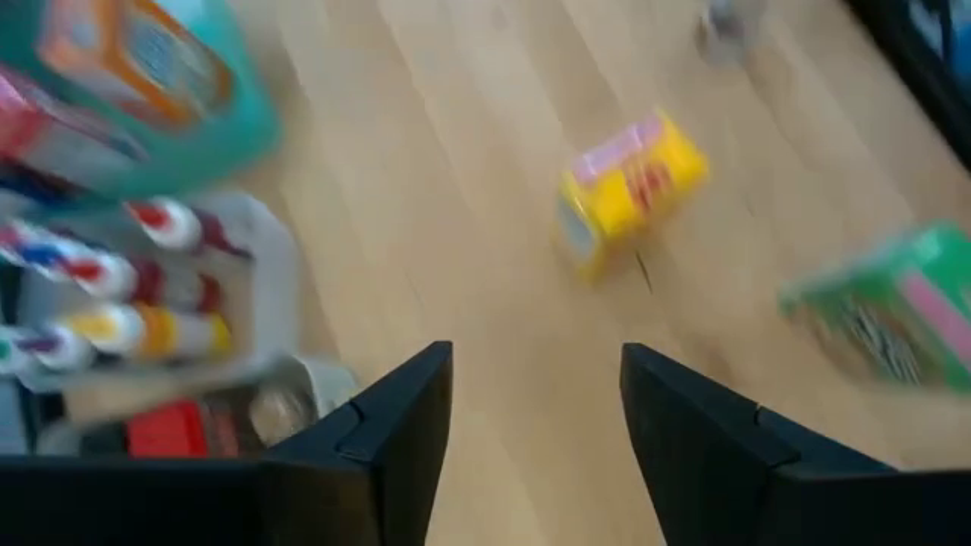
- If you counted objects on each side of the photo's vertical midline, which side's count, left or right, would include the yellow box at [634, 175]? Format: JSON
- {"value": "right"}
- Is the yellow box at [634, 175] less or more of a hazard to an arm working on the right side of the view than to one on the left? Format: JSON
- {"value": "more"}
